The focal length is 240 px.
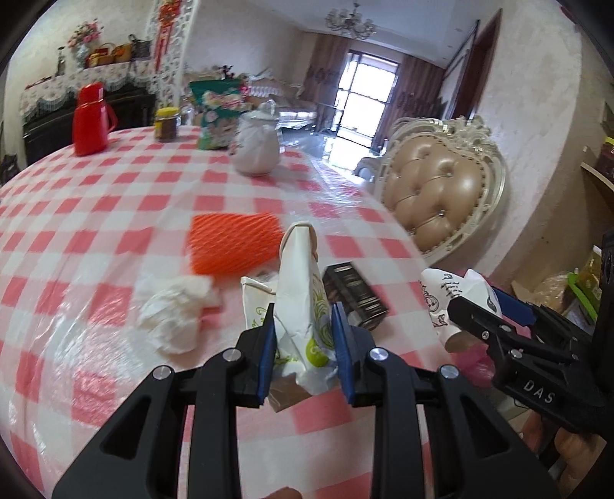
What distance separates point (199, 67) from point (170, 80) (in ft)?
4.36

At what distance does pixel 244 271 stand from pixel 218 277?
3.6 cm

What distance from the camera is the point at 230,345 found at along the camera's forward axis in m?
0.22

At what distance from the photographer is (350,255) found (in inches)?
14.91

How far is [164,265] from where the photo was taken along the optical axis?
0.27 meters

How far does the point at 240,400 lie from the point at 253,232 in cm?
21.8

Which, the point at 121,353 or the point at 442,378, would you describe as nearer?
the point at 442,378

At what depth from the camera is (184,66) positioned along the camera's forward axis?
5.032ft

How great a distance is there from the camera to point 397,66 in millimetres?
3701

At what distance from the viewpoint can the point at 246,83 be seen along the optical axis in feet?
10.45

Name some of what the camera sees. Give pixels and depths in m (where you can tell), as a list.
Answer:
- green packet (216,115): 0.546 m
- checked table (115,199): 0.342 m
- orange foam net (234,241)
- jar (166,123): 0.570 m
- white teapot (257,146): 0.461 m
- red flask (91,118)

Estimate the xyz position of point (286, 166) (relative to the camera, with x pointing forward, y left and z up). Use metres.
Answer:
(0.630, 0.054, 0.242)

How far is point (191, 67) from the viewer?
232.2 cm

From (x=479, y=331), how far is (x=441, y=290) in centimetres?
5.0

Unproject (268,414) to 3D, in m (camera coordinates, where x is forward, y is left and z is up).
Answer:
(0.172, 0.033, -0.143)

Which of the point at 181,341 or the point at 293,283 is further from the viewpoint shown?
the point at 181,341

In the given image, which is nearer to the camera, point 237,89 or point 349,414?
point 349,414

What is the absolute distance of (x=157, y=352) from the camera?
0.603ft
